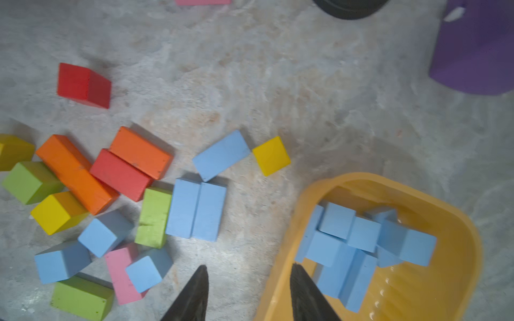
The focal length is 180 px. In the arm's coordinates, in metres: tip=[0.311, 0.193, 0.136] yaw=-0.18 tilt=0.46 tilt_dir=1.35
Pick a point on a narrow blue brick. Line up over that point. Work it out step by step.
Narrow blue brick: pixel (229, 151)
Spot straight below the gripper: (249, 212)
Error right in the image ≈ -0.024 m
Error up in the image ≈ 0.068 m
Image right, in the arm's axes = (cos(yaw), sin(yaw)) = (cos(-0.18), sin(-0.18)) = (0.984, -0.179)
Image up, in the arm's axes = (-sin(yaw), cos(yaw)) = (0.179, 0.984)
Move = error right × image right + error up × image up = -0.024 × (0.984, -0.179) + 0.068 × (0.179, 0.984) = (-0.011, 0.071) m
Target = tip + move = (0.311, 0.193) + (-0.011, 0.071) = (0.300, 0.264) m
Length of the move = √((-0.011)² + 0.071²) = 0.072 m
Lined up already (within 0.02 m)? 0.072 ≥ 0.02, so no
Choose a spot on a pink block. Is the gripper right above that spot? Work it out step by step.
Pink block: pixel (120, 258)
Spot straight below the gripper: (249, 212)
Error right in the image ≈ -0.146 m
Error up in the image ≈ -0.046 m
Image right, in the arm's axes = (cos(yaw), sin(yaw)) = (cos(-0.18), sin(-0.18)) = (0.984, -0.179)
Image up, in the arm's axes = (-sin(yaw), cos(yaw)) = (0.179, 0.984)
Move = error right × image right + error up × image up = -0.146 × (0.984, -0.179) + (-0.046) × (0.179, 0.984) = (-0.152, -0.019) m
Target = tip + move = (0.311, 0.193) + (-0.152, -0.019) = (0.159, 0.174) m
Length of the move = √((-0.152)² + (-0.019)²) = 0.153 m
Lined up (within 0.02 m)? 0.153 ≥ 0.02, so no
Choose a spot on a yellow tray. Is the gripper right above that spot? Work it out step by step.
Yellow tray: pixel (411, 292)
Spot straight below the gripper: (249, 212)
Error right in the image ≈ 0.178 m
Error up in the image ≈ -0.075 m
Image right, in the arm's axes = (cos(yaw), sin(yaw)) = (cos(-0.18), sin(-0.18)) = (0.984, -0.179)
Image up, in the arm's axes = (-sin(yaw), cos(yaw)) = (0.179, 0.984)
Move = error right × image right + error up × image up = 0.178 × (0.984, -0.179) + (-0.075) × (0.179, 0.984) = (0.162, -0.106) m
Target = tip + move = (0.311, 0.193) + (0.162, -0.106) = (0.473, 0.087) m
Length of the move = √(0.162² + (-0.106)²) = 0.194 m
Lined up (within 0.02 m)? 0.194 ≥ 0.02, so no
